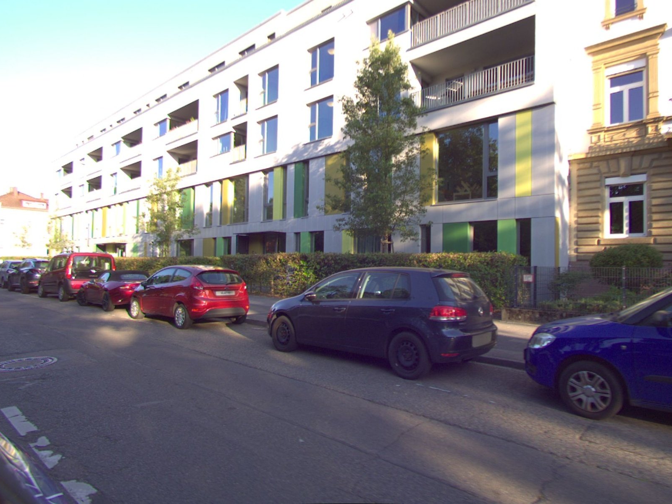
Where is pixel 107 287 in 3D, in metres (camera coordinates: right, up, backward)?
(-7.04, -1.07, -13.24)

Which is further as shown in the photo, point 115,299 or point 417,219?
point 417,219

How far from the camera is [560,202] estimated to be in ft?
46.3

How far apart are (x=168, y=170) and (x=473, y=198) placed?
2005 centimetres

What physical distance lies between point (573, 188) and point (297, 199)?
13.2 metres

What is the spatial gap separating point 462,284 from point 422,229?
11.7 metres

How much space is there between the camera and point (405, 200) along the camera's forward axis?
15.7m

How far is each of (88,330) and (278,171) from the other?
1590 centimetres

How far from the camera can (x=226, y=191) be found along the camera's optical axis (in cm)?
2754

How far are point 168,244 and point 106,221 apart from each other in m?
19.0

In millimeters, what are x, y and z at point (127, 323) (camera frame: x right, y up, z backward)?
(-5248, -1744, -10808)

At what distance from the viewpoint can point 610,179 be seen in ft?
46.2

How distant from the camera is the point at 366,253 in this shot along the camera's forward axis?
1397 centimetres

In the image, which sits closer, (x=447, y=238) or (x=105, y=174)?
(x=447, y=238)

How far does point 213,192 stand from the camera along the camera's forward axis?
28.6 meters

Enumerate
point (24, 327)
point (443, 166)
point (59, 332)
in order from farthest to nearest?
point (443, 166) → point (24, 327) → point (59, 332)

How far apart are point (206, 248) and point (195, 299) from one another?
66.7 feet

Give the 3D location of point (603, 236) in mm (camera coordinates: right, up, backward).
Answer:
(9316, 512, -14198)

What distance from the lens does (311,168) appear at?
21968 mm

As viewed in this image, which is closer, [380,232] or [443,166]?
[380,232]

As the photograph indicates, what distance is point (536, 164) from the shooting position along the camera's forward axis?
14.1 m

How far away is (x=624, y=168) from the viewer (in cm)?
1369

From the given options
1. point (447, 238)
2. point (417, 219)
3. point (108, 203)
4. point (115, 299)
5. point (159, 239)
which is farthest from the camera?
point (108, 203)
